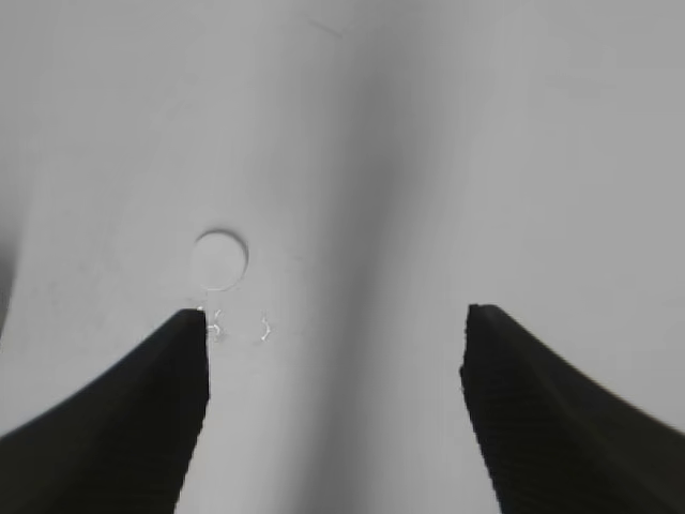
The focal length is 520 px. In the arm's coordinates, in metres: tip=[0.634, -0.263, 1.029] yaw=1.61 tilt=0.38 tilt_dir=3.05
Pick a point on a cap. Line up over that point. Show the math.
Cap: pixel (222, 260)
Spot straight below the gripper: (314, 258)
Offset right in the image ~ -0.063 m
Offset up in the image ~ -0.001 m
Image right, in the arm's axes = (cos(yaw), sin(yaw)) = (cos(1.61), sin(1.61)) = (-0.039, 0.999)
Image up, in the arm's axes = (-sin(yaw), cos(yaw)) = (-0.999, -0.039)
Move = offset right * image right + offset up * image up = -0.063 * (-0.039, 0.999) + (-0.001) * (-0.999, -0.039) = (0.003, -0.063) m
Target = tip + move = (0.634, -0.263) + (0.003, -0.063) = (0.637, -0.326) m
Length of the move = sqrt(0.003**2 + (-0.063)**2) = 0.063 m
Lined up to begin with (within 0.02 m)? 0.063 >= 0.02, so no
